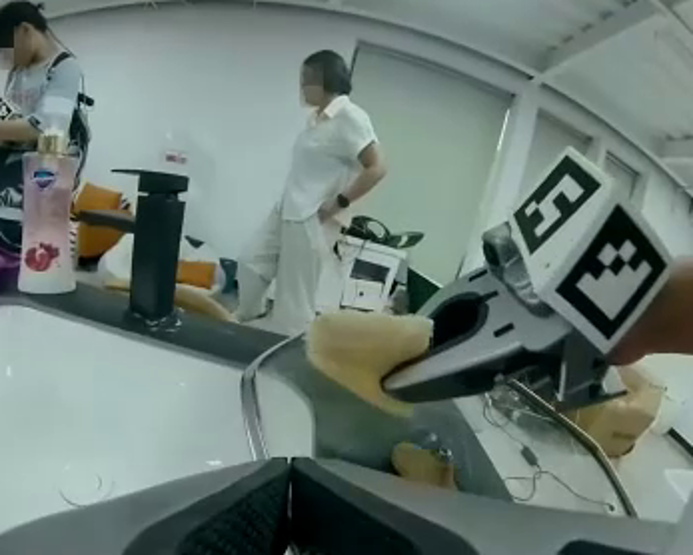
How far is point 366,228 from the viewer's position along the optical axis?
240.1 centimetres

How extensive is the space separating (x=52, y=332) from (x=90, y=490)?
213mm

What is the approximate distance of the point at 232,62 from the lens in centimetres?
244.7

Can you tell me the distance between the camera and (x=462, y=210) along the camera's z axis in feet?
9.883

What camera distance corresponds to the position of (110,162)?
8.196 feet

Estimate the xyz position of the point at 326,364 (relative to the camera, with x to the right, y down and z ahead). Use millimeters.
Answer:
(-14, 64, 216)

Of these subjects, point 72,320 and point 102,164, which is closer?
point 72,320

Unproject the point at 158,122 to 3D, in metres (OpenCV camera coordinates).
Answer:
(-1.794, -1.609, 2.477)

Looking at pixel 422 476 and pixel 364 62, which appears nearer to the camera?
pixel 422 476

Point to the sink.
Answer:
(6,414)

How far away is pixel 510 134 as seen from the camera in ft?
9.106

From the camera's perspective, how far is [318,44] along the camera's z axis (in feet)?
8.212

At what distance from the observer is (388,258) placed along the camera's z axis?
96.62 inches

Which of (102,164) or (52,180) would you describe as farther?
(102,164)

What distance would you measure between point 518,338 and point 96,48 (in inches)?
169.32

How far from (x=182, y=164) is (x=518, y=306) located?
9.665ft

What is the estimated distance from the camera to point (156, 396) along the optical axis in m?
0.220

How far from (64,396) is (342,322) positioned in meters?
0.245
